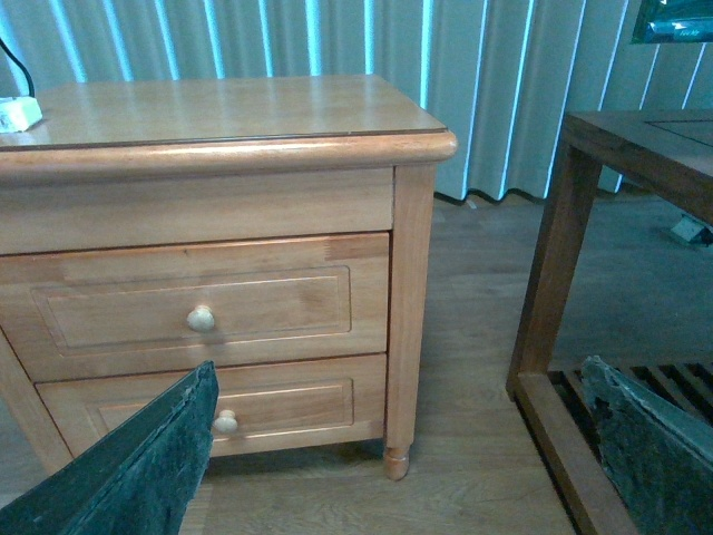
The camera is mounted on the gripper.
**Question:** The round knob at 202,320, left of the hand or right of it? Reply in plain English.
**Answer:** Compared with the jaws, the round knob at 202,320 is off to the left.

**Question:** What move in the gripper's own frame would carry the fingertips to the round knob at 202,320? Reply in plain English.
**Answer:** Using the gripper's own axes, the move from the fingertips to the round knob at 202,320 is 6.1 inches to the left, 7.1 inches down and 10.4 inches forward.

